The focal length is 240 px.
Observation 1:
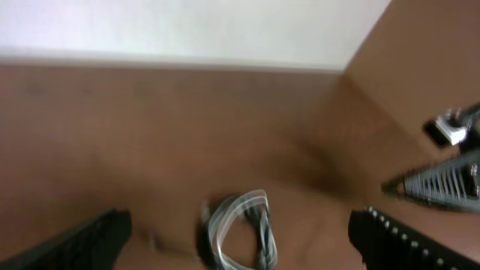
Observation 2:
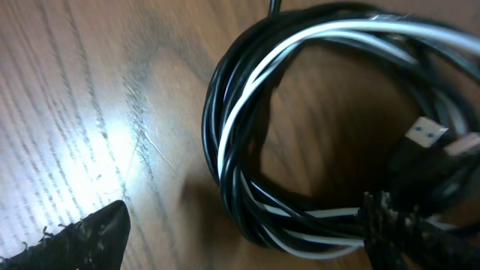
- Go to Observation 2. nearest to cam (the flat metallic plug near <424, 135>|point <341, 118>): the flat metallic plug near <424, 135>
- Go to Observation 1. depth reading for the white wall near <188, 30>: 24.8 in
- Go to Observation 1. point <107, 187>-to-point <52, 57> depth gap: 5.4 in
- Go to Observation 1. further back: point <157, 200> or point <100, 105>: point <100, 105>
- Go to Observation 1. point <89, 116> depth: 18.0 in
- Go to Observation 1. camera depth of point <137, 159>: 17.1 in
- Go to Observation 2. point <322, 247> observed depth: 4.8 in
